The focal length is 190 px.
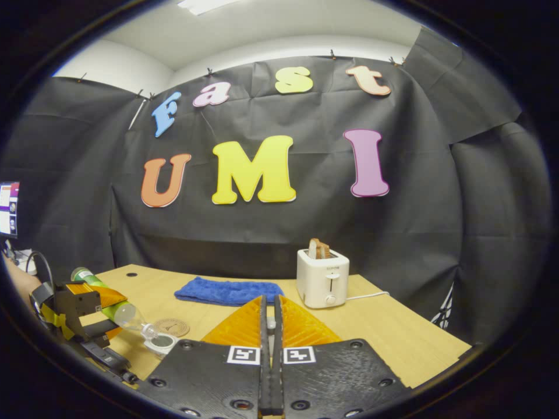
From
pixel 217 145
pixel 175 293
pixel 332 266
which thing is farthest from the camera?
pixel 217 145

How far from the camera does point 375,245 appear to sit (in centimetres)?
64.9

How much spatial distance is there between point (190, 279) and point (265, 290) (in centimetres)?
36.8

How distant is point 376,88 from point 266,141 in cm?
68.7

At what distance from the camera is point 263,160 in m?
0.778

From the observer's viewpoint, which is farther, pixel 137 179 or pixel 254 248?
pixel 137 179

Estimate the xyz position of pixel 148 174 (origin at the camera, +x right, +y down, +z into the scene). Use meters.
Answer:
(-0.764, -0.240, 0.886)

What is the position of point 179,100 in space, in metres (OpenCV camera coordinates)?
(-0.696, -0.889, 0.976)

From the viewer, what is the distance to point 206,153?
84.2 centimetres

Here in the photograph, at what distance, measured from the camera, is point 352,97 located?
722mm

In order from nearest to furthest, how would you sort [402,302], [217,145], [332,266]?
[332,266], [402,302], [217,145]

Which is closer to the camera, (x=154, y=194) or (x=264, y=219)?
(x=264, y=219)

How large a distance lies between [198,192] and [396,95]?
113.0 centimetres

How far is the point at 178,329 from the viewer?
1.043 ft

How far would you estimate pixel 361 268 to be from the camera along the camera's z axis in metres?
0.680

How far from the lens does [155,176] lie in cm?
87.1

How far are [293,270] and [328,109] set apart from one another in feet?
2.765

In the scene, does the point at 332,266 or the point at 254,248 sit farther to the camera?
the point at 254,248

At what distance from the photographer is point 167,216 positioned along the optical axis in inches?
31.82

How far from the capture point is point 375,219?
642 mm

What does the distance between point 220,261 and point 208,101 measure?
1.043m

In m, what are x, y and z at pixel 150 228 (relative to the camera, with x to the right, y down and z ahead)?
(-0.673, 0.113, 0.811)

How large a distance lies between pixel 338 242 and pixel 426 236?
1.233 feet
